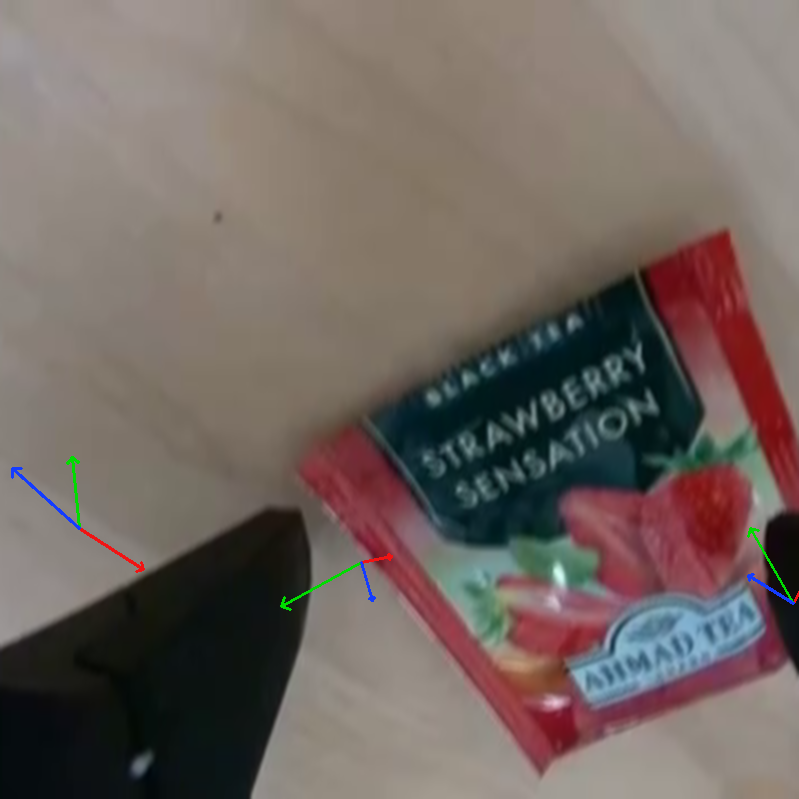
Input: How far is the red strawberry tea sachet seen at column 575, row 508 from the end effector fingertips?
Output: The red strawberry tea sachet seen at column 575, row 508 is 6 millimeters away.
